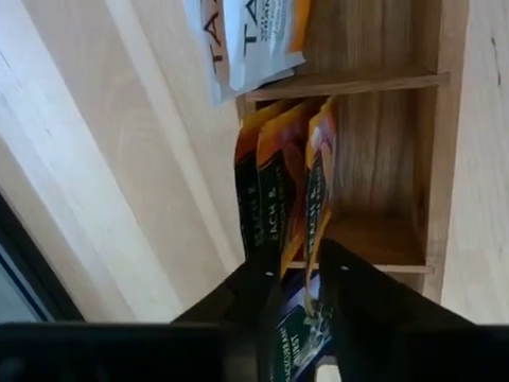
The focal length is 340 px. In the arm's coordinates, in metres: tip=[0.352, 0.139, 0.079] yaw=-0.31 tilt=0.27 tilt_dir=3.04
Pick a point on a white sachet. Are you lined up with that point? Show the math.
White sachet: pixel (251, 38)
Spot straight below the gripper: (330, 172)
Error right in the image ~ -0.017 m
Error up in the image ~ 0.063 m
Image right, in the arm's axes = (cos(yaw), sin(yaw)) = (cos(-0.31), sin(-0.31)) = (0.952, -0.305)
Image up, in the arm's axes = (-sin(yaw), cos(yaw)) = (0.305, 0.952)
Move = error right * image right + error up * image up = -0.017 * (0.952, -0.305) + 0.063 * (0.305, 0.952) = (0.003, 0.065) m
Goal = tip + move = (0.352, 0.139) + (0.003, 0.065) = (0.355, 0.204) m
Distance to move = sqrt(0.003**2 + 0.065**2) = 0.065 m
Lined up (within 0.02 m)? 0.065 >= 0.02, so no
